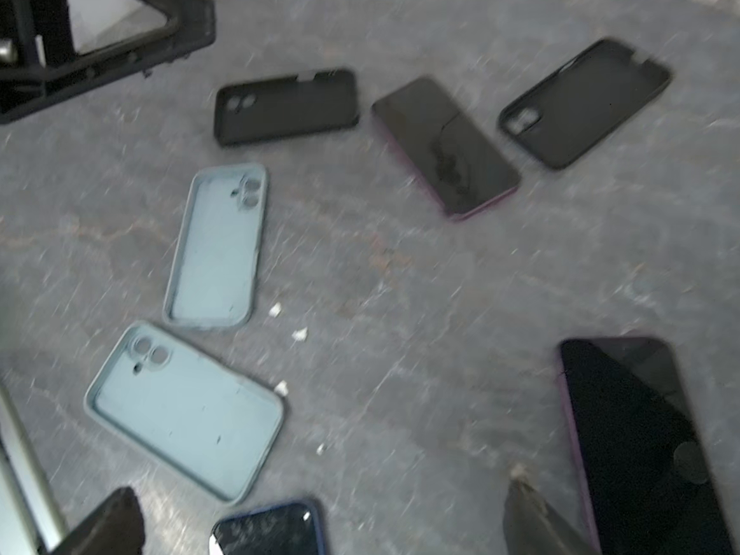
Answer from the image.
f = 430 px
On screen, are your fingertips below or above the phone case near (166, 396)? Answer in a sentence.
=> In the picture, the fingertips are below the phone case near (166, 396).
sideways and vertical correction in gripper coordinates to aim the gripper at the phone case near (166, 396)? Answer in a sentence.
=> Move 11.5 cm left and 14.6 cm down.
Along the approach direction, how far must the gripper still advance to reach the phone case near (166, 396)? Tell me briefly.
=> About 19.3 cm.
